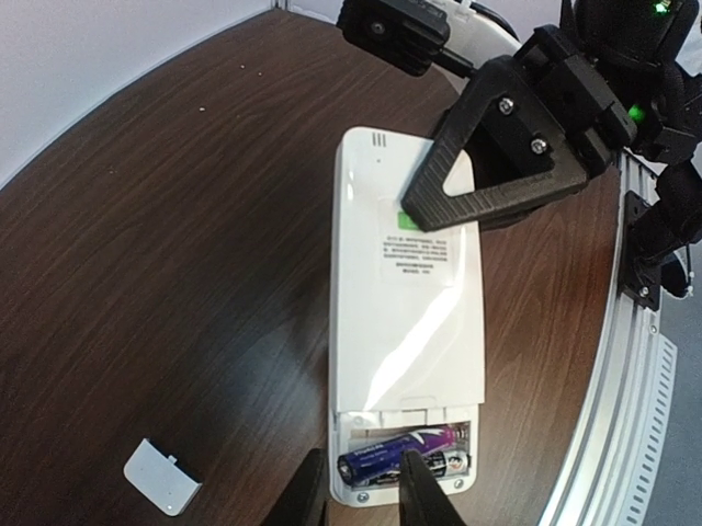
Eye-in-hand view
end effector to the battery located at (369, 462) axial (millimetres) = 9
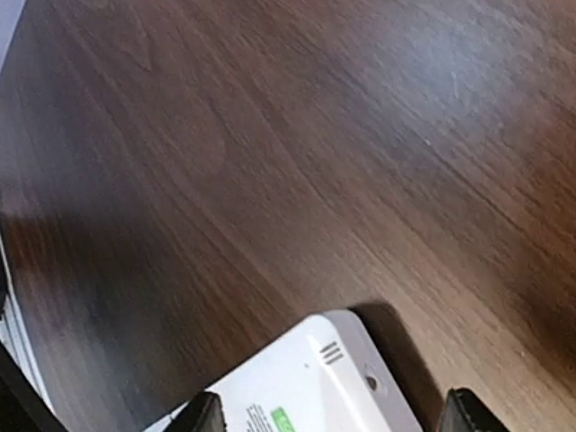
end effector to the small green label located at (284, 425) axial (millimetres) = 34
